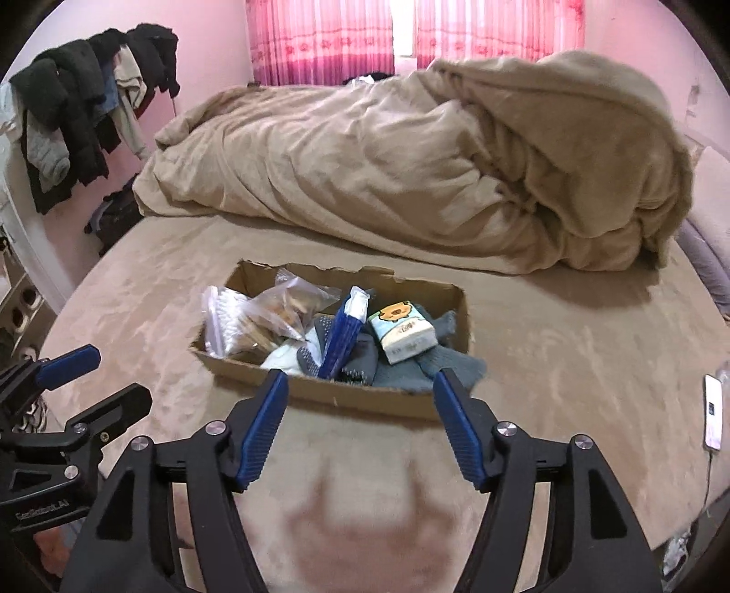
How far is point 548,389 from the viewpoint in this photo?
25.8 centimetres

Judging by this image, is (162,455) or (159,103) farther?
(159,103)

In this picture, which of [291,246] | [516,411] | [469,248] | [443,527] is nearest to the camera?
[443,527]

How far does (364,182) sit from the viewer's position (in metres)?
0.371

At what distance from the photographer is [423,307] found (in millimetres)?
297

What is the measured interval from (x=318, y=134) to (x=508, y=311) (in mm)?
393

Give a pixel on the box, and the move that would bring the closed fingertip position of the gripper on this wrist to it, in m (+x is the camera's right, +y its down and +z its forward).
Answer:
(347,397), offset (-0.012, 0.045, 0.095)

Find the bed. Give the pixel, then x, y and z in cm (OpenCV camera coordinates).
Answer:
(570,365), at (26.6, 8.4, 27.6)

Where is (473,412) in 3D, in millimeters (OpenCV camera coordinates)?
(40, 40, 88)

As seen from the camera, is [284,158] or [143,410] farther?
[284,158]

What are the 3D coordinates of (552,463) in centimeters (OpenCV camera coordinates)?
(6.1, 5.3, 6.3)

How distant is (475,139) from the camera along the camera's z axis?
1.041 ft

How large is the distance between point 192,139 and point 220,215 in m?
0.208

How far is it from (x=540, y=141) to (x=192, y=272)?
54.8 cm

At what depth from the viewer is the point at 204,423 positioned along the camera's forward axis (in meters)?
0.241

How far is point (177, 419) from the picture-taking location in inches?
9.51

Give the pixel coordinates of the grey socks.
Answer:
(434, 365)

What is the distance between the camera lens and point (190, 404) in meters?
0.254

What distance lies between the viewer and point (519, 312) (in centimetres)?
34.0

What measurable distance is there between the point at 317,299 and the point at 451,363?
0.140 metres

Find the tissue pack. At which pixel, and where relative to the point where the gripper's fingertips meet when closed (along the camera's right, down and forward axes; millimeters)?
(346, 335), offset (-12, -9, 87)
